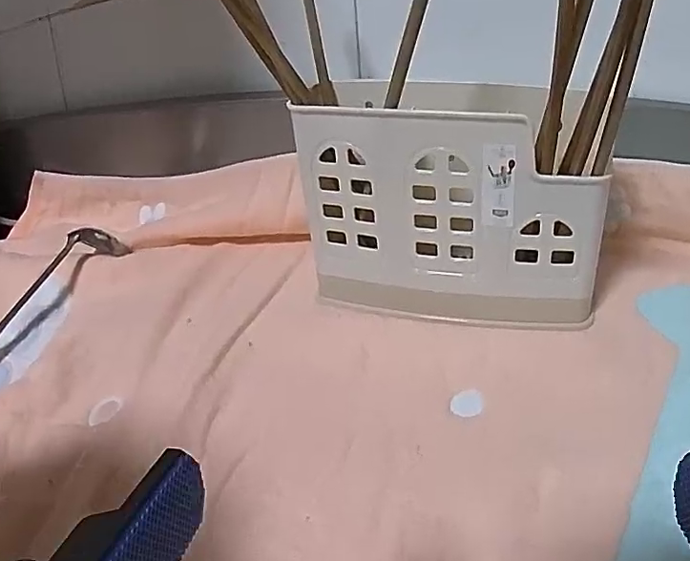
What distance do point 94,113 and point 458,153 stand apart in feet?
1.28

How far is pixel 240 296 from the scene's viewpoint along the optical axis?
430mm

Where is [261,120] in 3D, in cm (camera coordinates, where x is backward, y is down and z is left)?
(-47.9, -13.3, 7.3)

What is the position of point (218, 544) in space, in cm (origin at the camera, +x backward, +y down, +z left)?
(-25.5, 12.3, 6.4)

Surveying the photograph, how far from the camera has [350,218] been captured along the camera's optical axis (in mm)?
370

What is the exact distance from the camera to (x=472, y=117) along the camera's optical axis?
0.30 m

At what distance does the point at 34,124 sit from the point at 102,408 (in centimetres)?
37.3

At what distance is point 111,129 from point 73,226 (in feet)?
0.33

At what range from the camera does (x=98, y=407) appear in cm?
34.4

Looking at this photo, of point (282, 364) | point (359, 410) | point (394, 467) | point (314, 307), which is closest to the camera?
point (394, 467)

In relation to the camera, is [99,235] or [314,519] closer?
[314,519]

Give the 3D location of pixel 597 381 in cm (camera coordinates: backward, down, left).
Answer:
(-31.6, 5.9, -14.6)

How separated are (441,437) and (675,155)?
28.6cm

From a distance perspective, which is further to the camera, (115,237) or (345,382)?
(115,237)

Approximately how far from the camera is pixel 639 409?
0.29 meters

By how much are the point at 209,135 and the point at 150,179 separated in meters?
0.09

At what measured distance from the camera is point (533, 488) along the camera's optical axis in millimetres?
261

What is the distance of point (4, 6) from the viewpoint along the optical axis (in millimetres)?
513

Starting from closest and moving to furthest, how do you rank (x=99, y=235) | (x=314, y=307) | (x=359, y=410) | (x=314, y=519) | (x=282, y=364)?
(x=314, y=519)
(x=359, y=410)
(x=282, y=364)
(x=314, y=307)
(x=99, y=235)

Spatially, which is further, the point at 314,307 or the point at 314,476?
the point at 314,307

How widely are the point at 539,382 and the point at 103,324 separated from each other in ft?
1.02

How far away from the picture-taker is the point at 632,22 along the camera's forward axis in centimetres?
21.5

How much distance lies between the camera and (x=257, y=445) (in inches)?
12.11
